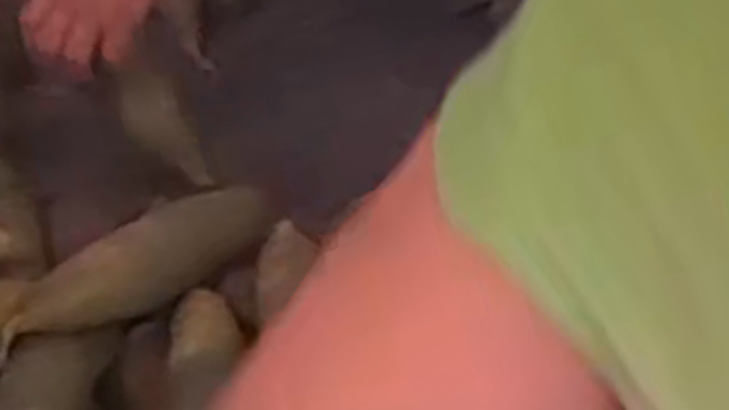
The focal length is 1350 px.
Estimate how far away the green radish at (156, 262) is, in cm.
81.0
